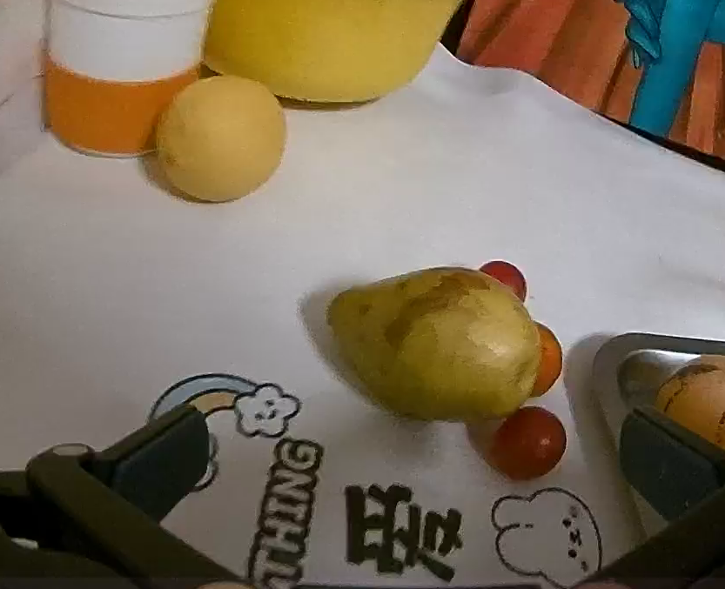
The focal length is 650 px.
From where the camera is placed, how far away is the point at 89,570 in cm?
6.5

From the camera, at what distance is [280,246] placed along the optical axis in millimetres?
277

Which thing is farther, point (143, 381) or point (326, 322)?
point (326, 322)

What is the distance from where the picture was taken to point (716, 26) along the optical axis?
2.200 ft

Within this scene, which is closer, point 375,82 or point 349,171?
point 349,171

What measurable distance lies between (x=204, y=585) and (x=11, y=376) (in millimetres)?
159

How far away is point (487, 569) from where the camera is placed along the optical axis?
183 mm

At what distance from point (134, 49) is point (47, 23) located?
0.178 ft

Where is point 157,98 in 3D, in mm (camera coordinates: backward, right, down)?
(-278, -96, -89)

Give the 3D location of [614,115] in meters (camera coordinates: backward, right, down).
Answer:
(-0.772, 0.326, -0.232)

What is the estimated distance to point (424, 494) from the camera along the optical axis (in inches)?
7.89

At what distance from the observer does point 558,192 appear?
0.382 m

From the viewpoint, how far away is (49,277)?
8.93 inches

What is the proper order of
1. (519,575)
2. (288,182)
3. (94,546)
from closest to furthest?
(94,546)
(519,575)
(288,182)

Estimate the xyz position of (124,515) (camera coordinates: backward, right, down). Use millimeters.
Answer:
(-81, -33, 30)

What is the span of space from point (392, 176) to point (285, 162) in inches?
2.34

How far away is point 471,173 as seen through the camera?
372mm

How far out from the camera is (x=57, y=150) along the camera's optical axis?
0.934 feet

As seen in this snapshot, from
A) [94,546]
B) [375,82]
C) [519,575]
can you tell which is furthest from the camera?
[375,82]

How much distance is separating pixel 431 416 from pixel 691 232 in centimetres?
28.4

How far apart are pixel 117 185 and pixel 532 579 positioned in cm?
23.5

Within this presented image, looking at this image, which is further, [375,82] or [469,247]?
[375,82]
